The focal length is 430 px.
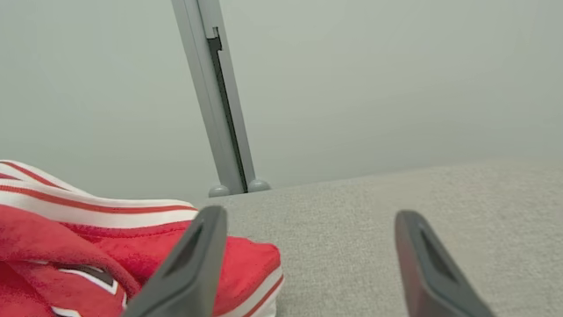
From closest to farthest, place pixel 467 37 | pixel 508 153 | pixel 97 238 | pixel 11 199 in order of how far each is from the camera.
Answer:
1. pixel 11 199
2. pixel 97 238
3. pixel 467 37
4. pixel 508 153

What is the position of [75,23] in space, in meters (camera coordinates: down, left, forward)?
(-0.200, 0.306, 0.680)

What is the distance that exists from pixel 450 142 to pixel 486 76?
0.12 metres

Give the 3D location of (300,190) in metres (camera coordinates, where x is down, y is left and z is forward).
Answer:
(0.033, -0.019, 0.440)

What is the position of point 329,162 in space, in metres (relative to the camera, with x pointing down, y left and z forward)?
(0.007, -0.082, 0.738)

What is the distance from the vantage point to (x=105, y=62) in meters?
0.70

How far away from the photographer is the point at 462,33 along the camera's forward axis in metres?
0.64

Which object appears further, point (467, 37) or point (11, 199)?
point (467, 37)

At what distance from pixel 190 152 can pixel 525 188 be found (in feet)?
1.75

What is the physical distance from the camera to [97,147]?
2.469 feet

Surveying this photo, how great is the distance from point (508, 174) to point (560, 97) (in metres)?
0.37

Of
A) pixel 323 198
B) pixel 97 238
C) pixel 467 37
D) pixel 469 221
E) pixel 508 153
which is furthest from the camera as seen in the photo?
pixel 508 153

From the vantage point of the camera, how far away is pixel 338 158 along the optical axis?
2.407 feet

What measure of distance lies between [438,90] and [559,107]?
0.659 feet

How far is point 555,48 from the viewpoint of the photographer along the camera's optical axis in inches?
25.02

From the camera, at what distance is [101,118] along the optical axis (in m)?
0.73

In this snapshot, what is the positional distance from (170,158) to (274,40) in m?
0.27

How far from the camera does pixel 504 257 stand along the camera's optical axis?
0.28 meters

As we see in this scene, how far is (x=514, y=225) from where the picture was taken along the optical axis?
31.4 cm

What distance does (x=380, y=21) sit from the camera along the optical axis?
64.6cm

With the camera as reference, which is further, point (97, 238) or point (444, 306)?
point (97, 238)

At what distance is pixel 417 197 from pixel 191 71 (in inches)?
17.50

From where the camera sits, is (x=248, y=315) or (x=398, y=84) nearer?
(x=248, y=315)
